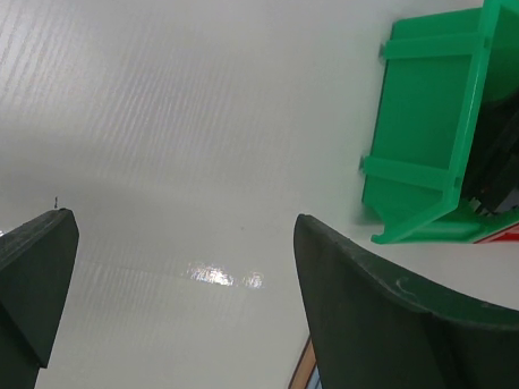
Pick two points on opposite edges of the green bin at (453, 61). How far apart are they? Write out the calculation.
Actual size ≈ 16.9 cm
Edge pixels: (445, 241), (470, 9)
Size in the image = √((470 − 445)² + (241 − 9)²) = 233 px
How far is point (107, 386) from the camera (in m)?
0.274
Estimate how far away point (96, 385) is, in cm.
27.1
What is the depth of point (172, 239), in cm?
28.1
